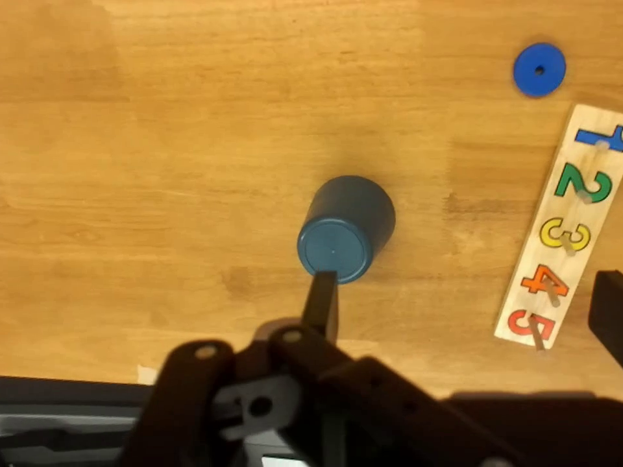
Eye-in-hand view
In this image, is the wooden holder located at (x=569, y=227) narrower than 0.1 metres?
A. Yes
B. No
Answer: A
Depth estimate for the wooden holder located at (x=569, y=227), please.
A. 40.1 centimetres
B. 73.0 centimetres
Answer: A
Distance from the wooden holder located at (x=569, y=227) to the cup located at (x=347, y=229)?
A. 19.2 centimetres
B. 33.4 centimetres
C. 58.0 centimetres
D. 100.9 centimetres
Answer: A
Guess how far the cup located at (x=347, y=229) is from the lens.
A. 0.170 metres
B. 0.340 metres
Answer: B
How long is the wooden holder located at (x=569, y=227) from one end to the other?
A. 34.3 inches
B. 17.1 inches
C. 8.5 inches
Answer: C
